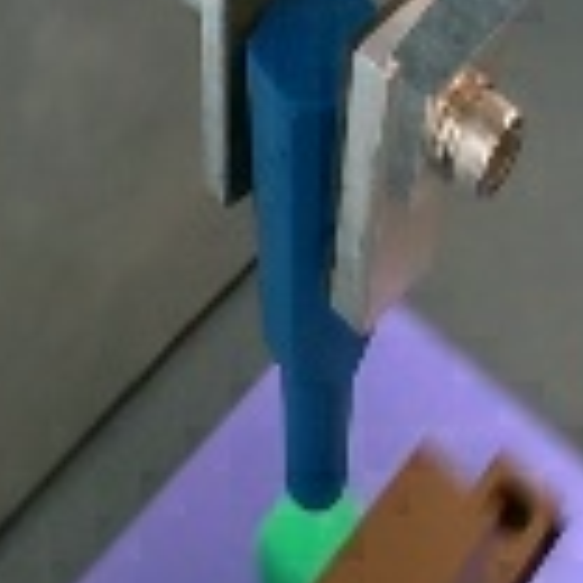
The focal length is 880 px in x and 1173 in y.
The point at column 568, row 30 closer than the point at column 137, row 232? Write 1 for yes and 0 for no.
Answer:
0
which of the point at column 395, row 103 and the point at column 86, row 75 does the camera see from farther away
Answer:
the point at column 86, row 75
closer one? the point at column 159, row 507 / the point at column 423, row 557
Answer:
the point at column 423, row 557
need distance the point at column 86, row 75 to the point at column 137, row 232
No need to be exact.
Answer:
6 centimetres
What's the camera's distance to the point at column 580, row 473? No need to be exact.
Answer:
36 centimetres
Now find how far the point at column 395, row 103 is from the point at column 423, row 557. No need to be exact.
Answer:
16 centimetres
